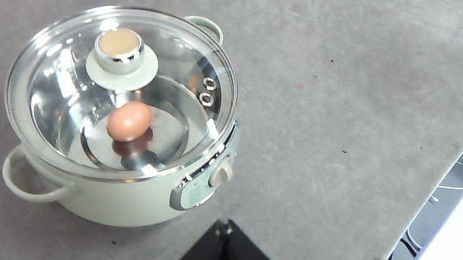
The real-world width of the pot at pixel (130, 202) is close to 23.1 cm.
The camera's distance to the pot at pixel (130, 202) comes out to 38.7 cm.
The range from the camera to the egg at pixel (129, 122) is 45.6 cm.
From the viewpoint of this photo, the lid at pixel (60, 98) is 44.0 cm away.
